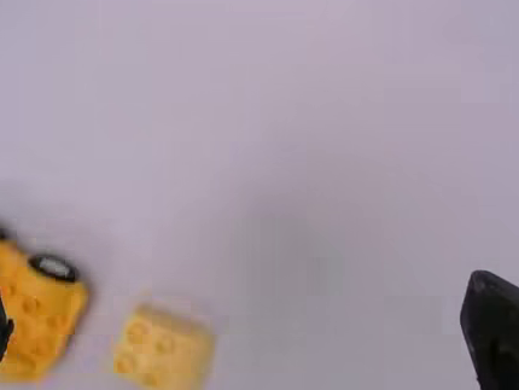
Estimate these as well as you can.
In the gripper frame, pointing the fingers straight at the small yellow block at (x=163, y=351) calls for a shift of 0.04m to the left and 0.14m down.
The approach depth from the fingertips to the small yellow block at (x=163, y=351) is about 0.10m.
